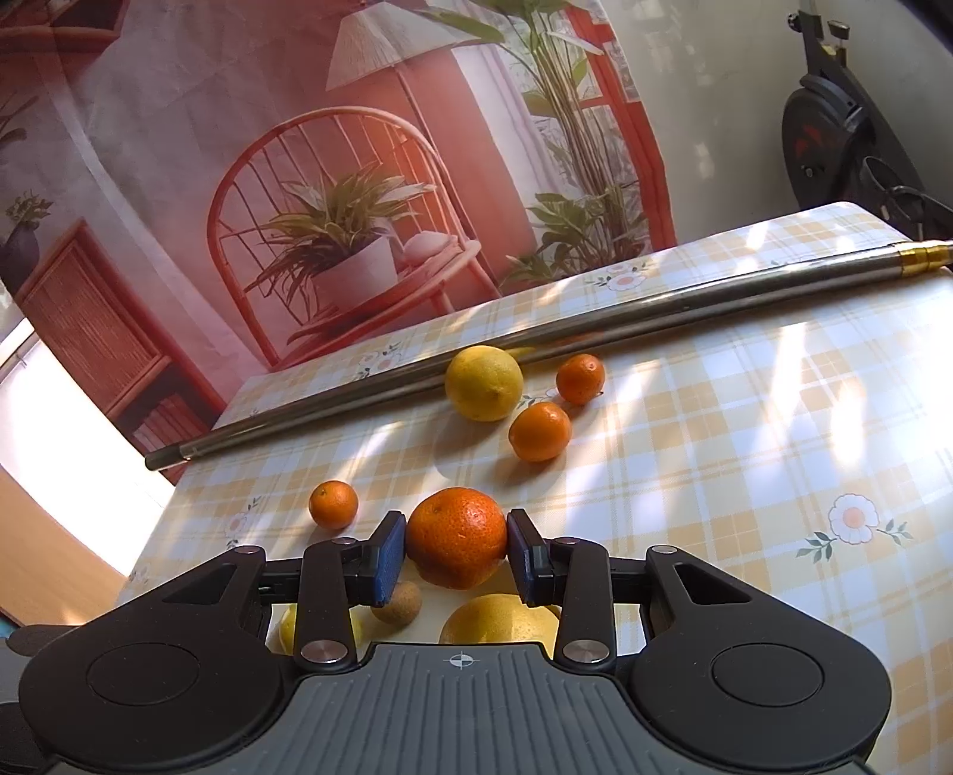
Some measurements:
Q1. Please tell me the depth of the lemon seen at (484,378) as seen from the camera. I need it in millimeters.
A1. 304

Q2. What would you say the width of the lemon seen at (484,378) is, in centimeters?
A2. 5.6

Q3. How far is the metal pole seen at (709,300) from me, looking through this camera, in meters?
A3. 0.288

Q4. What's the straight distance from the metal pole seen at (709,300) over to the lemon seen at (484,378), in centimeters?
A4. 18.3

